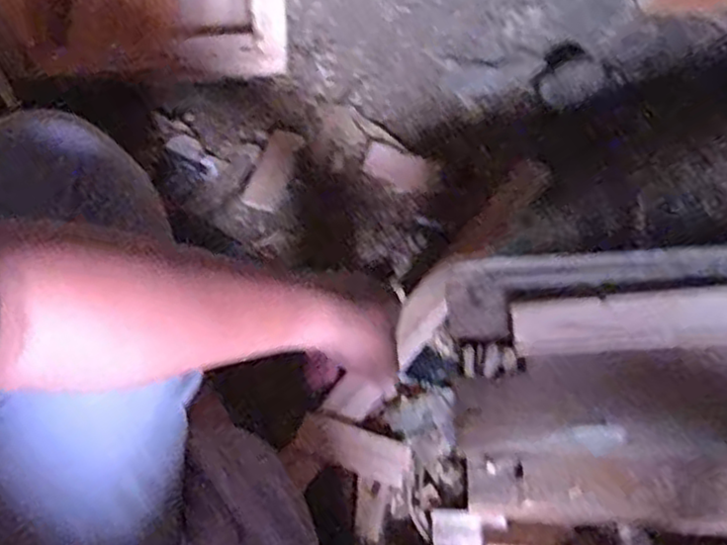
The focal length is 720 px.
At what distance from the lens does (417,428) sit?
64.3 centimetres

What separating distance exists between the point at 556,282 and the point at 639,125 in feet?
1.070

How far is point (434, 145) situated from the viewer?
767mm

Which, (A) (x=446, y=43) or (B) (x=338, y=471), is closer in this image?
(B) (x=338, y=471)

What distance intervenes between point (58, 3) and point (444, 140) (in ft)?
1.662

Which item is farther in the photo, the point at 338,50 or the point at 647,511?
the point at 338,50

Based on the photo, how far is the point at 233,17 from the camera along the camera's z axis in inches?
32.92

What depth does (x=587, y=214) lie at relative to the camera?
74.1 cm

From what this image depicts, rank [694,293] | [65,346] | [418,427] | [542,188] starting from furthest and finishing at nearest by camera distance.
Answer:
[542,188] > [418,427] > [694,293] > [65,346]

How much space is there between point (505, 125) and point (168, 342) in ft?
1.624

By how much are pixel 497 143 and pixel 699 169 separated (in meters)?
0.202

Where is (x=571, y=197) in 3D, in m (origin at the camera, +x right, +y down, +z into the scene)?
(0.204, -0.076, 0.747)

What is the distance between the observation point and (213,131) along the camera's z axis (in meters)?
0.766

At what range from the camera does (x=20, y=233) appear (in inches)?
13.38

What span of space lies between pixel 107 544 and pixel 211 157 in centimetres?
42.7

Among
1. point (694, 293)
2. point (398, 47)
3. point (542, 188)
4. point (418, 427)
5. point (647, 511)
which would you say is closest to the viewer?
point (694, 293)

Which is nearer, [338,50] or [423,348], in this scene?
[423,348]

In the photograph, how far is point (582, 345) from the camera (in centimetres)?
51.0

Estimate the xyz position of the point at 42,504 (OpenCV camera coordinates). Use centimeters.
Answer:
(-19.0, 13.8, 41.6)

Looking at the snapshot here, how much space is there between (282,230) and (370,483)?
256mm

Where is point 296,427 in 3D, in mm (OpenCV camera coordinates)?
(-58, 131, 615)

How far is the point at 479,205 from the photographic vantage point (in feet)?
2.429

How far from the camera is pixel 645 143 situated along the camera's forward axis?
0.776 meters
